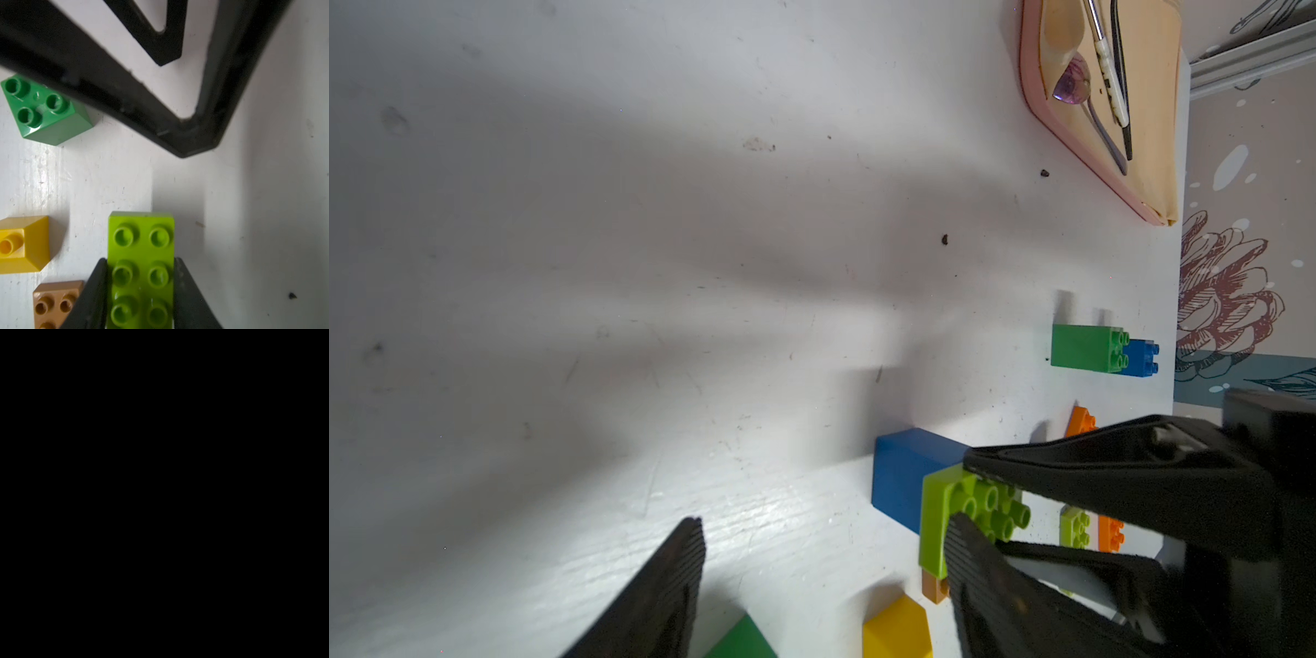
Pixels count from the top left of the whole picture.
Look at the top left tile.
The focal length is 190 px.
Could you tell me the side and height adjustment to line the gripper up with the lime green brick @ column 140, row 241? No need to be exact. right 0 cm and up 2 cm
